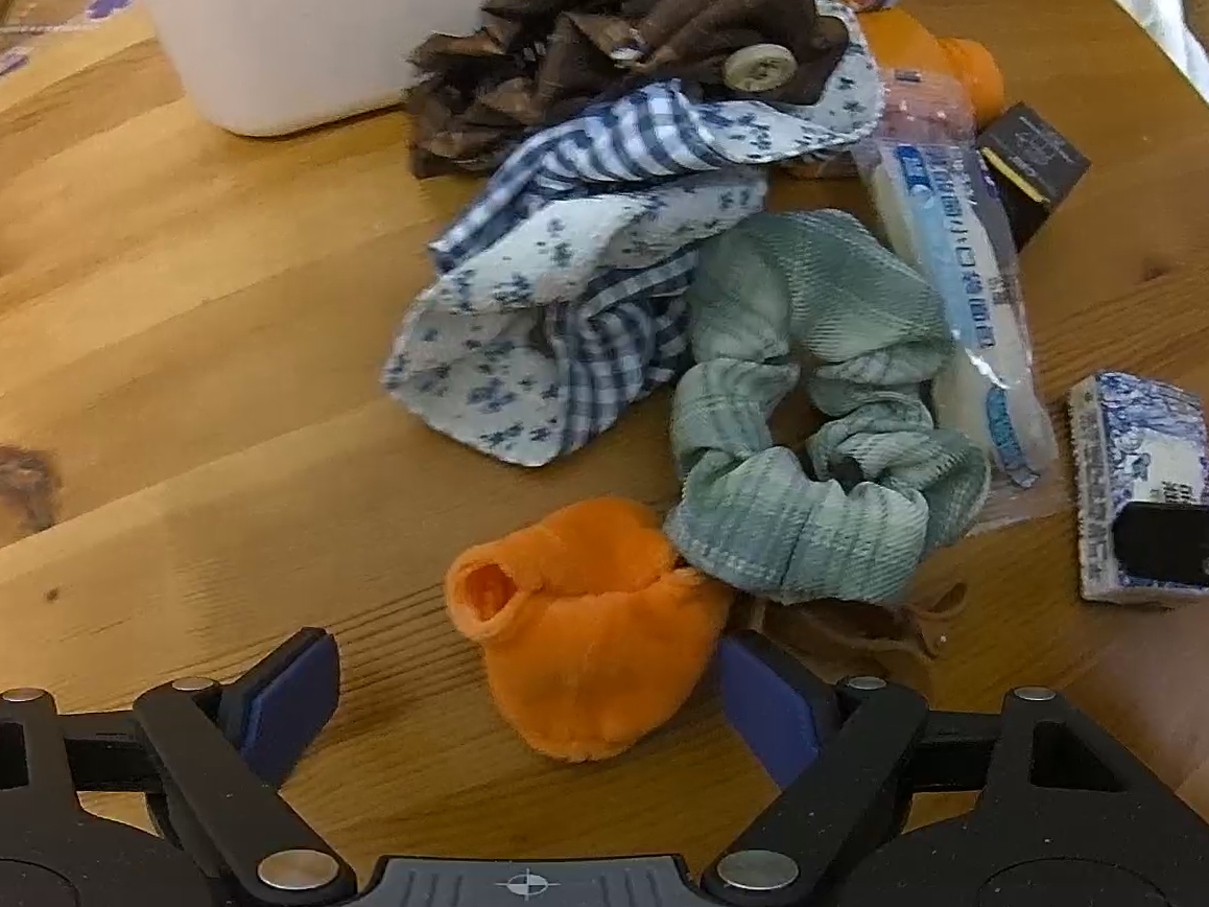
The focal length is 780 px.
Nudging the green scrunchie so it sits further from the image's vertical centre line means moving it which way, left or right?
Right.

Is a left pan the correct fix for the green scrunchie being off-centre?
No.

